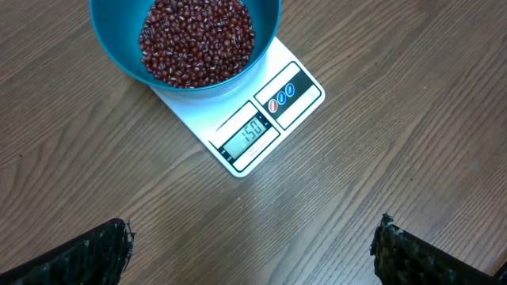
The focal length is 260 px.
jaw alignment to the blue bowl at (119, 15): Left: 13.2 cm, then up: 7.5 cm
remaining stroke from fingertips to the white scale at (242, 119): 21.1 cm
the blue bowl forward distance from tips along the gripper's axis: 20.8 cm
the white scale sideways distance from gripper: Left: 1.5 cm
